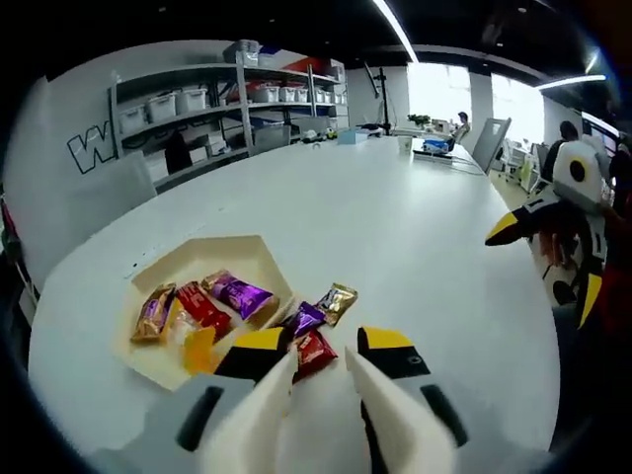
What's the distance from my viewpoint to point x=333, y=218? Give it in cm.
Depth: 34.3 cm.
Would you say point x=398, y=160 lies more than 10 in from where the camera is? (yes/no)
Yes.
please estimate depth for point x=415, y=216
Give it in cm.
Approximately 32.6 cm.
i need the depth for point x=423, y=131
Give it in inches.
That's 101.4 in.
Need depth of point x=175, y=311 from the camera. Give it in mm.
That's 146 mm.
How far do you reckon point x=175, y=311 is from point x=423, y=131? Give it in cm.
Roughly 338.3 cm.
